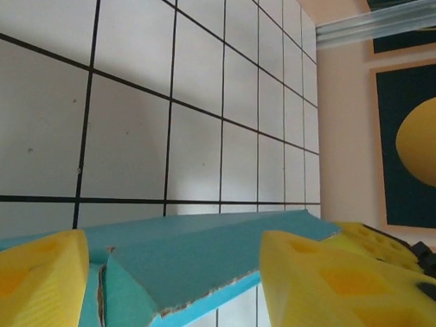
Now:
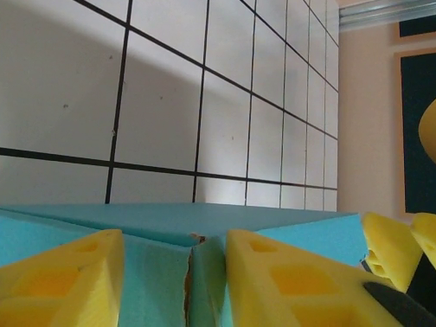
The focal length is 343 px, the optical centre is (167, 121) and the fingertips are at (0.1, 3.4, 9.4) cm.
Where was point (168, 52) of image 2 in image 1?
[133, 89]
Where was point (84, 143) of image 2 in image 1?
[49, 182]
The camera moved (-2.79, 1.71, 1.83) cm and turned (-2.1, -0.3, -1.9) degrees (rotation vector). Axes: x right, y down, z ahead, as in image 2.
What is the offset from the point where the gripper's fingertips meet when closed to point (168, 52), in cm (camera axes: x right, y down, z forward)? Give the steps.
In image 1: (133, 89)
Lens distortion: small
With the camera's turn undone = (133, 89) rotated by (2.1, 0.3, 1.9) degrees = (136, 75)
Parallax in x = 136 − 168 = -32 px
Pixels from centre = 136 − 167 = -31 px
Depth = (focal length × move right − pixels from centre × move ahead) ÷ parallax = (343 × (-2.79) − (-31) × 1.83) ÷ (-32) = (-956.97 − (-56.73)) ÷ (-32) = -900.24 ÷ (-32) = 28.1 cm
Right of the camera = (x − centre x) × depth ÷ focal length = (168 − 167) × 28.1 ÷ 343 = 0.1 cm
Down from the camera = (y − centre y) × depth ÷ focal length = (52 − 121) × 28.1 ÷ 343 = -5.7 cm
Offset = (right, down, depth) − fingertips = (0.1, -5.7, 28.1) − (0.1, 3.4, 9.4) = (0.0, -9.1, 18.7) cm
Between the fingers? no
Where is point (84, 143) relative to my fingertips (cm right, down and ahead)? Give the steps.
In image 1: (49, 182)
Lens distortion: small
With the camera's turn undone = (49, 182) rotated by (2.1, 0.3, 1.9) degrees = (50, 165)
Parallax in x = 50 − 84 = -34 px
Pixels from centre = 50 − 167 = -117 px
Depth = (focal length × move right − pixels from centre × move ahead) ÷ parallax = (343 × (-2.79) − (-117) × 1.83) ÷ (-34) = (-956.97 − (-214.11)) ÷ (-34) = -742.86 ÷ (-34) = 21.8 cm
Right of the camera = (x − centre x) × depth ÷ focal length = (84 − 167) × 21.8 ÷ 343 = -5.3 cm
Down from the camera = (y − centre y) × depth ÷ focal length = (143 − 121) × 21.8 ÷ 343 = 1.4 cm
Offset = (right, down, depth) − fingertips = (-5.3, 1.4, 21.8) − (0.1, 3.4, 9.4) = (-5.4, -2.0, 12.4) cm
Between the fingers? no
